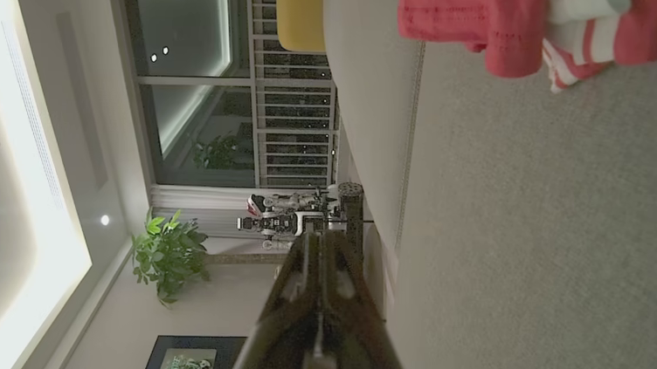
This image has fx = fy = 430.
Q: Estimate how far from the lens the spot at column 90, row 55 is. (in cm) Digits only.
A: 370.6
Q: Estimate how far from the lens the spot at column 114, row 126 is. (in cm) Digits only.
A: 396.6
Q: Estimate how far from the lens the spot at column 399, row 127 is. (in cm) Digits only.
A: 68.1
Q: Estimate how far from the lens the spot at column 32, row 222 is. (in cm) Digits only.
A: 289.6
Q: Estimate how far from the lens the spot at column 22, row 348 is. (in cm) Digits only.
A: 259.7
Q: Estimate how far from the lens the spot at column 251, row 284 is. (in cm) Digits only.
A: 378.1
